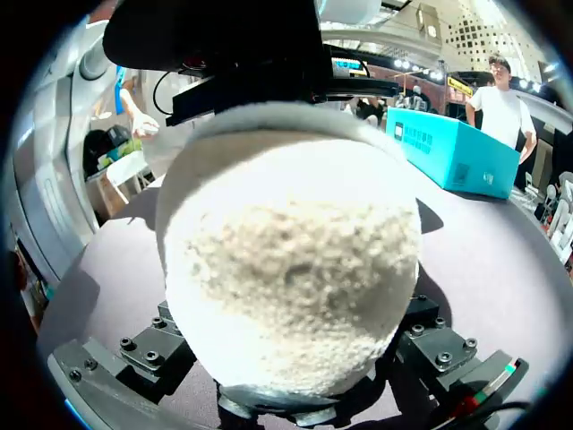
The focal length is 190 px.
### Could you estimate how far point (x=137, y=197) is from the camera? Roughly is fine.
About 288 mm from the camera.

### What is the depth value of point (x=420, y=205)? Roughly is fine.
Depth: 237 mm.

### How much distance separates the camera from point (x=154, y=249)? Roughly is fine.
Depth: 167 mm.

